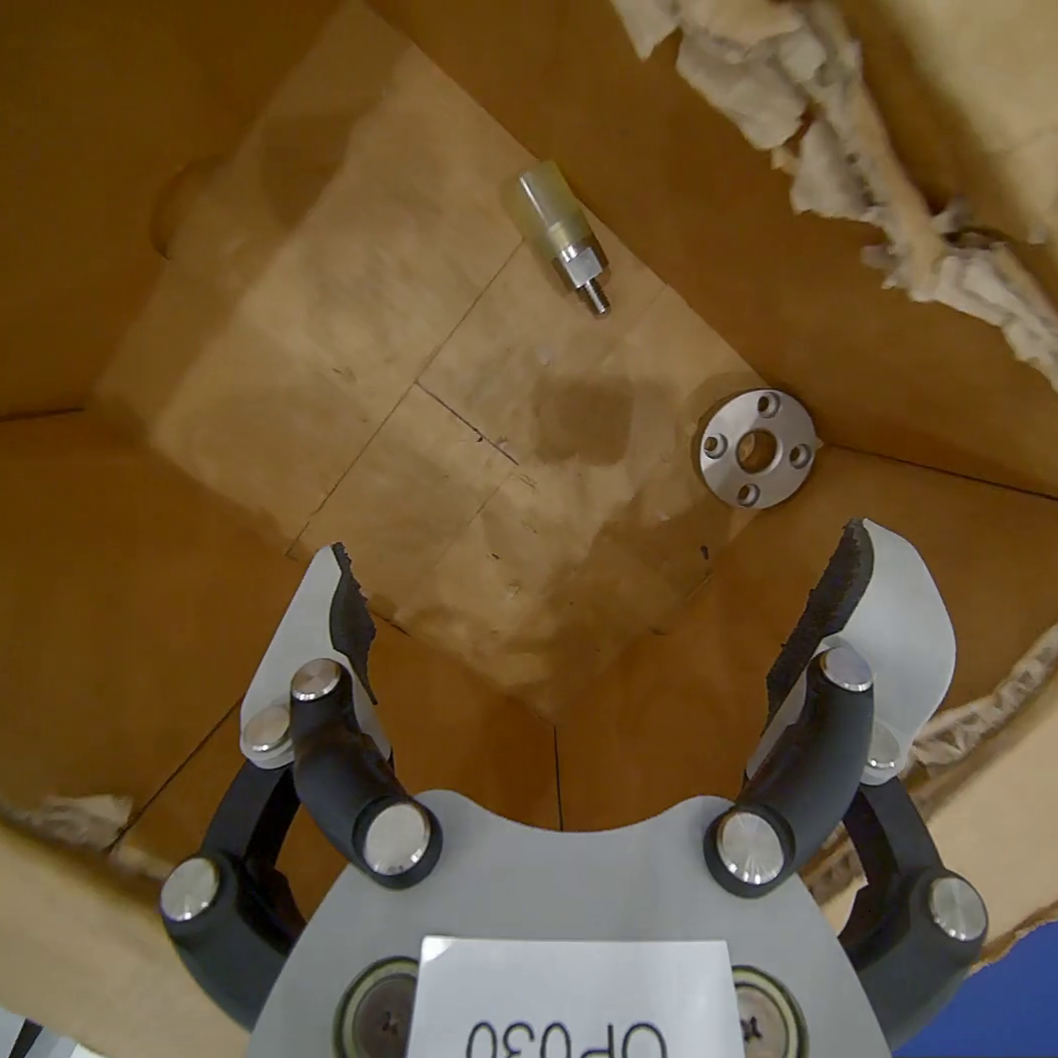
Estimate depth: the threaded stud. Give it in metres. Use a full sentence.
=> Seen from the camera, the threaded stud lies at a depth of 0.193 metres.
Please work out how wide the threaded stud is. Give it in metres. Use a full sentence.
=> Width-wise, the threaded stud comes in at 0.023 metres.
